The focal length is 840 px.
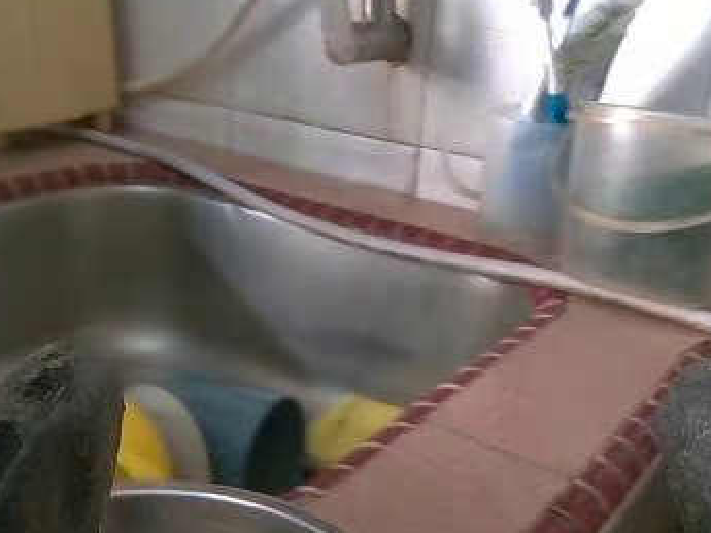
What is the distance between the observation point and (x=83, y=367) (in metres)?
0.09

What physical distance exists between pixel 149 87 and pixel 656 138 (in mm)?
479

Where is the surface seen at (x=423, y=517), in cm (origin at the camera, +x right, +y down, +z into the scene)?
(2.2, 8.1, 26.1)

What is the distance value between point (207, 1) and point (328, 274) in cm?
27.2

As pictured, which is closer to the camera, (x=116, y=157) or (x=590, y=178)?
(x=590, y=178)

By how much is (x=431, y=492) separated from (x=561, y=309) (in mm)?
187

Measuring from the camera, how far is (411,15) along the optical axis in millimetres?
588

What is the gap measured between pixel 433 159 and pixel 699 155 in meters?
0.23

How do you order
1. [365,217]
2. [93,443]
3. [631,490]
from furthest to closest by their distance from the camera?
1. [365,217]
2. [631,490]
3. [93,443]

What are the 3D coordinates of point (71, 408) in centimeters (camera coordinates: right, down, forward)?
(-2.9, 1.4, 8.2)

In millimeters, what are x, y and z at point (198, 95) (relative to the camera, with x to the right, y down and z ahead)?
(-135, -145, 724)

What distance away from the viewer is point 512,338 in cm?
40.0

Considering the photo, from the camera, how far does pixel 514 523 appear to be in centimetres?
26.1

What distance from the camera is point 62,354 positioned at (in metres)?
0.09

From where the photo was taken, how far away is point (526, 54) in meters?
0.55

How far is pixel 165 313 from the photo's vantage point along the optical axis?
0.66 meters

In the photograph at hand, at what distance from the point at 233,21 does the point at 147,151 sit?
12.3 cm

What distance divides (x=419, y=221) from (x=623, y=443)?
0.27 meters

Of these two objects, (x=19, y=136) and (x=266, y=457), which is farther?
(x=19, y=136)

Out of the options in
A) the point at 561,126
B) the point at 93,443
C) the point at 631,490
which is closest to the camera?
the point at 93,443

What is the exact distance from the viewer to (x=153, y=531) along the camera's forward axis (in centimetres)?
21.5

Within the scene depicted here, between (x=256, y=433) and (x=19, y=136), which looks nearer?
(x=256, y=433)

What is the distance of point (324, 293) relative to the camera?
1.895ft
